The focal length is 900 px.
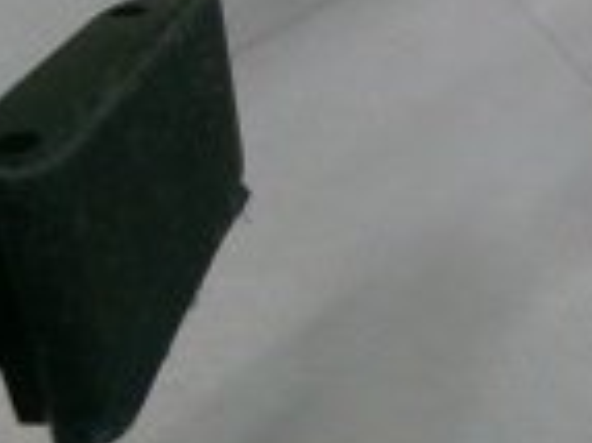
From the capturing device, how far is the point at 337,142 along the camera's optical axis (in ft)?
0.498

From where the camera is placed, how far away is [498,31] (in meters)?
0.157

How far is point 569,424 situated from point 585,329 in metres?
0.015

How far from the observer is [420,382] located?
13.4 cm

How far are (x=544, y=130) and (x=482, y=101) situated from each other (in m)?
0.012

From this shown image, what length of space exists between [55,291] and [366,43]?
0.093 meters

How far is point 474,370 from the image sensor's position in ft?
0.438

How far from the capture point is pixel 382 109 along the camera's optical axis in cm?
15.3

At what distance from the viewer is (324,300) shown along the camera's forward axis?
14.1 cm

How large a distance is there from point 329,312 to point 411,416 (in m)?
0.020

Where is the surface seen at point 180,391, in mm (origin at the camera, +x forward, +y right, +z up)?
(138, -15, -24)

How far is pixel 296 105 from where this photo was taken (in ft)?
0.511

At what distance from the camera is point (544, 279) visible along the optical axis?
0.452 ft

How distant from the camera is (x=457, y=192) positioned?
14.5 centimetres

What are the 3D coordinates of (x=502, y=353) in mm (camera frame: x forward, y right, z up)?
(134, 31, -20)

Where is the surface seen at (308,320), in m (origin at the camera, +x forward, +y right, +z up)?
(0.140, 0.002, -0.015)
